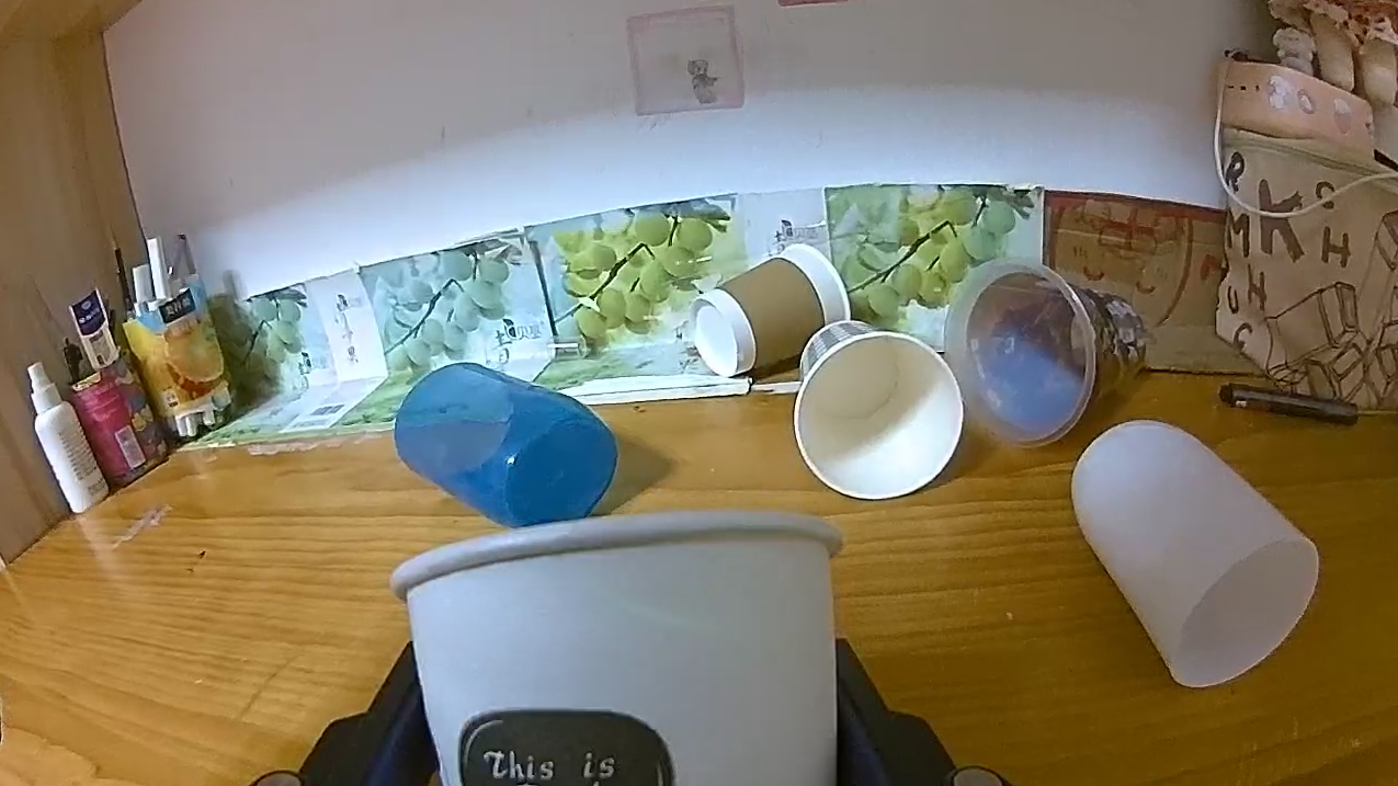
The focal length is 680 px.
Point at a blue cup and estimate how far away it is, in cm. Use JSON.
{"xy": [512, 447], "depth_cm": 27.4}
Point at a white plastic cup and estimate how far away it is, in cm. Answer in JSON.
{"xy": [878, 418], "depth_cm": 27.4}
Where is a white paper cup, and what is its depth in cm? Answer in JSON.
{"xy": [640, 664], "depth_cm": 7.2}
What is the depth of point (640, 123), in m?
0.411
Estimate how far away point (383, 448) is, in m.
0.419
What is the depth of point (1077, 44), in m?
0.306
